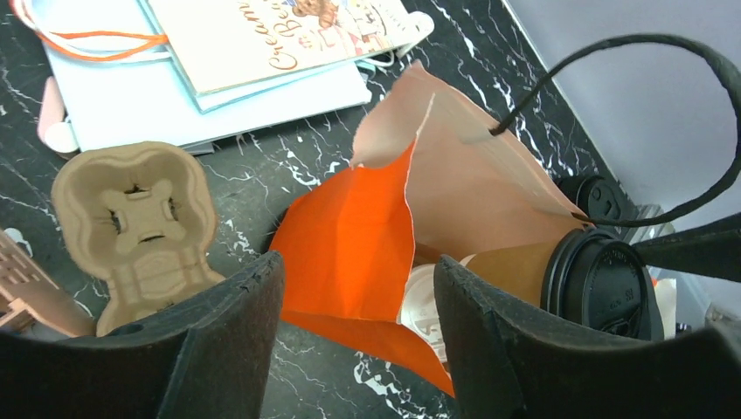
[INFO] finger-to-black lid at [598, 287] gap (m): 0.132
